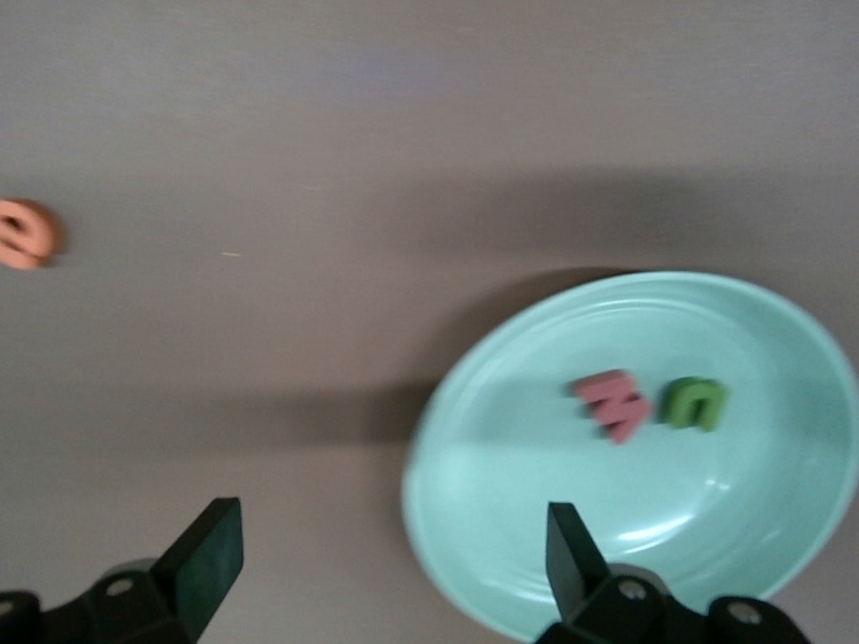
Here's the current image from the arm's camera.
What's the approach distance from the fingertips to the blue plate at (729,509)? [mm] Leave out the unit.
86
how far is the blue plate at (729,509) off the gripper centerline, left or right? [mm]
right 159
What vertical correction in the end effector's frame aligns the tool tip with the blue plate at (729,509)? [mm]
down 43
